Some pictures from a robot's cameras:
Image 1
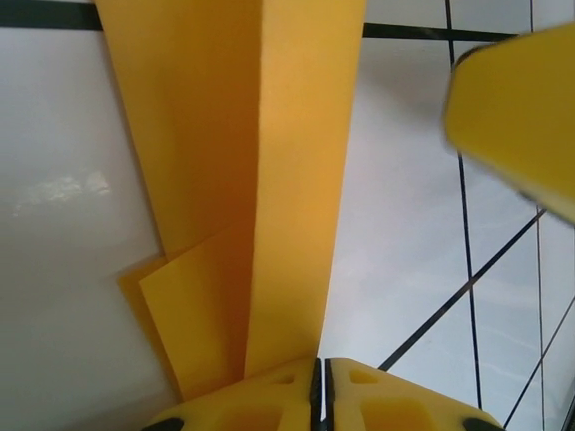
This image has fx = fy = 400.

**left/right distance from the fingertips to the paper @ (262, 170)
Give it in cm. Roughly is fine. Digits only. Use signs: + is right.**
-1

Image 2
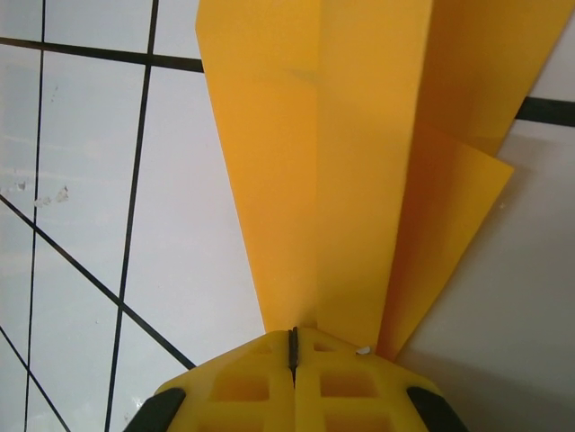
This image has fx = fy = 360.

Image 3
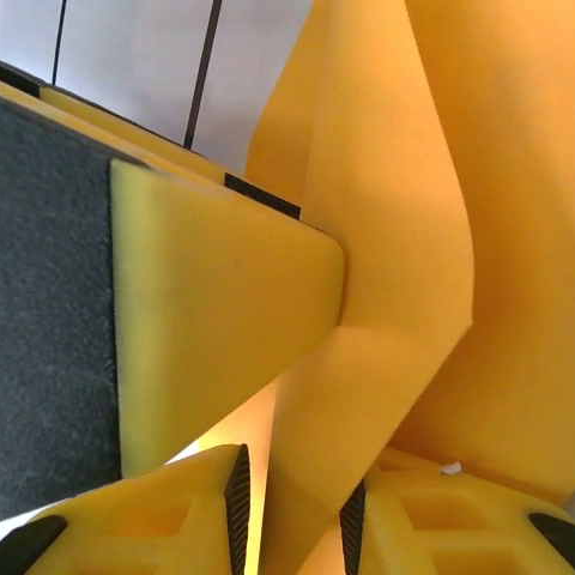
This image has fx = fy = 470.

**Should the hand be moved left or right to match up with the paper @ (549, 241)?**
right

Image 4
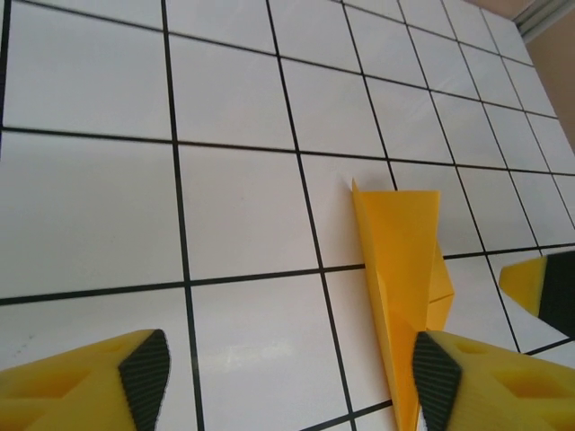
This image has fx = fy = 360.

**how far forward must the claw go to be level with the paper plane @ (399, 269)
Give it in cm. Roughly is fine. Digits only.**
14

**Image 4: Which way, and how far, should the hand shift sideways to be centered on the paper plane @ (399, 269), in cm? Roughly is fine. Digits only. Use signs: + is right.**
8

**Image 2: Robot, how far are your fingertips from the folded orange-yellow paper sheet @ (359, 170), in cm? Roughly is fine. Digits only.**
5

